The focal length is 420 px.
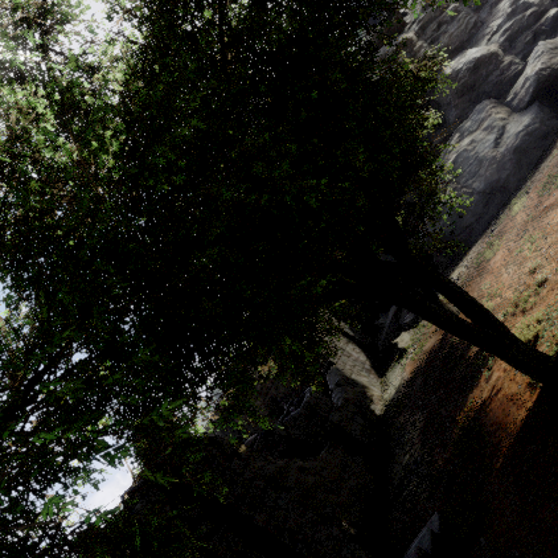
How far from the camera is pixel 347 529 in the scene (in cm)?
1022

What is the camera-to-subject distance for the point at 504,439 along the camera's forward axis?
26.7ft

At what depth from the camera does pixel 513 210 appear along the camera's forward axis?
16153 millimetres

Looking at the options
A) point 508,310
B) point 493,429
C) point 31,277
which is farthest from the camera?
point 508,310

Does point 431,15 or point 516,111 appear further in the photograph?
point 431,15

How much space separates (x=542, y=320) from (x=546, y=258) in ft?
8.58

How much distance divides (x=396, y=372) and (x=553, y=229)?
9040mm

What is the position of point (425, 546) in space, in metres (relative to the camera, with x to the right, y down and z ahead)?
(2.83, 5.19, 7.61)

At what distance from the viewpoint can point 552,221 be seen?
12422 mm

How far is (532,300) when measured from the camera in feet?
34.9

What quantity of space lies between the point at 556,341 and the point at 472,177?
12780mm

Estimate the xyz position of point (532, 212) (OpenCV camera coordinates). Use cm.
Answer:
(869, -219, 1453)

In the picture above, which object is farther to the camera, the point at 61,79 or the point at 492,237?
the point at 492,237

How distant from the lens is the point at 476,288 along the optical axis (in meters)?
15.1

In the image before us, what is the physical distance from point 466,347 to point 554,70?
1225 cm

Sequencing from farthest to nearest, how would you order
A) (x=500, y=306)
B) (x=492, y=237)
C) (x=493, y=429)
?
(x=492, y=237)
(x=500, y=306)
(x=493, y=429)

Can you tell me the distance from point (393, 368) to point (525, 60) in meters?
15.5

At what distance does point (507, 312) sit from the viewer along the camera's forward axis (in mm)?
11455

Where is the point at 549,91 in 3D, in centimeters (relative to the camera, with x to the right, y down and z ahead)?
(1101, -746, 1769)

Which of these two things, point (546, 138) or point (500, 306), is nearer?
point (500, 306)

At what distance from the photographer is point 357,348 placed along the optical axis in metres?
22.6

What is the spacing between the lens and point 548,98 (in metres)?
17.9

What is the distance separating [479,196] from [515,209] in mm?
3416
